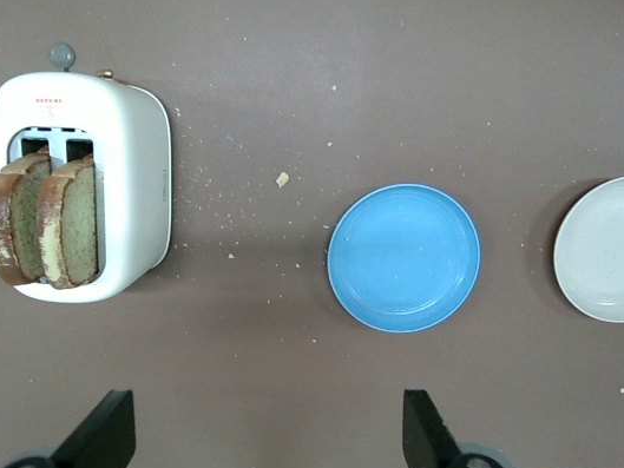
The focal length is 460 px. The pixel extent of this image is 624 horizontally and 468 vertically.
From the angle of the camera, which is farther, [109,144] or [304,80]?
[304,80]

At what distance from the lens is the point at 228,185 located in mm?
588

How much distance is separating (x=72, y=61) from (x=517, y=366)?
66.9 centimetres

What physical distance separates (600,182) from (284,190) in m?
0.418

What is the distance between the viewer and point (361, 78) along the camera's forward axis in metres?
0.570

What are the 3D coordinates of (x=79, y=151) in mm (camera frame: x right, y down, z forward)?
(-230, -82, 443)

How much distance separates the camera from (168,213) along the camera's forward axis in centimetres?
56.5

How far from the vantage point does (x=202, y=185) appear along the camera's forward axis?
0.586 m

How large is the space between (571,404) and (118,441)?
2.345 ft

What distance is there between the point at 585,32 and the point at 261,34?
40.4cm

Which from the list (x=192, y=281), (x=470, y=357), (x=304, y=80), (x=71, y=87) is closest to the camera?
(x=71, y=87)

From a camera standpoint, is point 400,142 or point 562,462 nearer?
point 400,142

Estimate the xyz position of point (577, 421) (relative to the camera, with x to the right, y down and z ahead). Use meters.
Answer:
(0.388, 0.275, 0.679)

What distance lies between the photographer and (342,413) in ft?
2.164

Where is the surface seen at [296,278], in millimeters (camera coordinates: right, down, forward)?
(-21, 60, 617)

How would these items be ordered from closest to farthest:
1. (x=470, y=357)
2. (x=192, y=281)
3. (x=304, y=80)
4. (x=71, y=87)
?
(x=71, y=87) → (x=304, y=80) → (x=192, y=281) → (x=470, y=357)

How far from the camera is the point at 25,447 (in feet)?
2.127

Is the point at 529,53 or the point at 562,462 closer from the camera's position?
the point at 529,53

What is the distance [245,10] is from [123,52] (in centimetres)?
16.0

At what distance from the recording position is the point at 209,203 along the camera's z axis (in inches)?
23.27

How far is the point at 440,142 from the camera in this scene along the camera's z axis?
590 millimetres

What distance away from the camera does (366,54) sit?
1.851ft

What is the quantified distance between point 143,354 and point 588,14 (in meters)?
0.727
